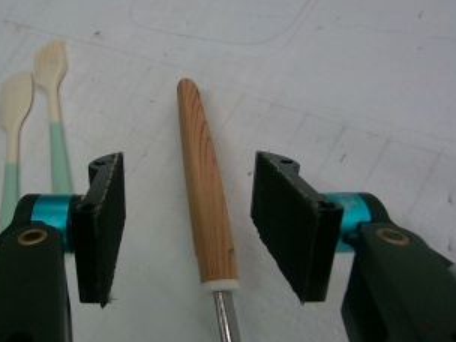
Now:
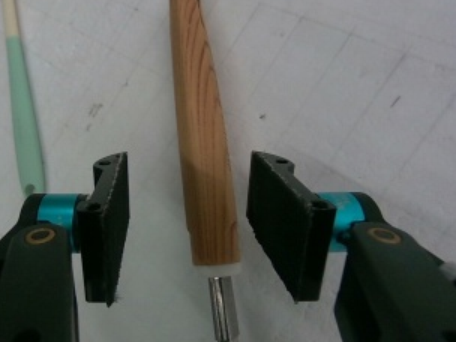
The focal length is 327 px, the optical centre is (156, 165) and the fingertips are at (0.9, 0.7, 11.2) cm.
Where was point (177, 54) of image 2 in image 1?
[184, 130]
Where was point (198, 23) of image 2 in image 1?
[199, 108]
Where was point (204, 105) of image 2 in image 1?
[205, 164]
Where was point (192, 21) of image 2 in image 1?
[194, 107]
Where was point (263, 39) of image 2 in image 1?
[246, 119]
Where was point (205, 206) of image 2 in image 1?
[208, 234]
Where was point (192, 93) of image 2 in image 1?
[196, 156]
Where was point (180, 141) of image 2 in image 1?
[188, 191]
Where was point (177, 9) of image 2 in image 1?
[183, 100]
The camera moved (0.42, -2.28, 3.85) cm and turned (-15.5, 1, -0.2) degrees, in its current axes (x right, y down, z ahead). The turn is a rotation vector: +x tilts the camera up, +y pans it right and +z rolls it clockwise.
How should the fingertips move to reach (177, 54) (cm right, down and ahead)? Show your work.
In image 1: (184, 130)
Lens distortion: small
Corrected for the turn = (184, 130) rotated by (15.5, -1, 0.2) degrees = (180, 36)
Parallax in y = 36 - 54 = -18 px
Pixels from centre = 36 - 165 = -129 px
Depth = (focal length · move down - pixels from centre · move ahead) / parallax = (327 · (-2.28) - (-129) · 3.85) / (-18) = (-745.56 - (-496.65)) / (-18) = -248.91 / (-18) = 13.8 cm
Right of the camera = (x - centre x) · depth / focal length = (177 - 156) · 13.8 / 327 = 0.9 cm
Down from the camera = (y - centre y) · depth / focal length = (54 - 165) · 13.8 / 327 = -4.7 cm
From the fingertips = (right, down, depth) - fingertips = (0.9, -4.7, 13.8) - (0.9, 0.7, 11.2) = (0.0, -5.4, 2.6) cm
Between the fingers? no
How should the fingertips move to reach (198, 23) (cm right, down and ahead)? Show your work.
In image 1: (199, 108)
Lens distortion: small, but the parallax is too slight for a reliable depth
Depth ≈ 13.2 cm
Right of the camera = (x - centre x) · depth / focal length = (198 - 156) · 13.2 / 327 = 1.7 cm
Down from the camera = (y - centre y) · depth / focal length = (23 - 165) · 13.2 / 327 = -5.7 cm
From the fingertips = (right, down, depth) - fingertips = (1.7, -5.7, 13.2) - (0.9, 0.7, 11.2) = (0.8, -6.4, 2.0) cm
Between the fingers? no
